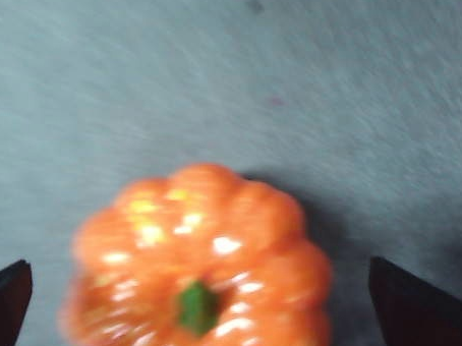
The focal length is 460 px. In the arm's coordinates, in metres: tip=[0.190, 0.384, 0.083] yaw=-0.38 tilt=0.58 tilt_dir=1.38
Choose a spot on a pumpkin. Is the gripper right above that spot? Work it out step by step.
Pumpkin: pixel (196, 287)
Where the gripper would land: (205, 272)
Error right in the image ~ -0.002 m
Error up in the image ~ -0.003 m
Image right, in the arm's axes = (cos(yaw), sin(yaw)) = (cos(-0.38), sin(-0.38)) = (0.929, -0.371)
Image up, in the arm's axes = (-sin(yaw), cos(yaw)) = (0.371, 0.929)
Move = error right * image right + error up * image up = -0.002 * (0.929, -0.371) + (-0.003) * (0.371, 0.929) = (-0.003, -0.002) m
Target = tip + move = (0.190, 0.384) + (-0.003, -0.002) = (0.187, 0.382) m
Distance to move = sqrt((-0.003)**2 + (-0.002)**2) = 0.004 m
Lined up (within 0.02 m)? 0.004 < 0.02, so yes
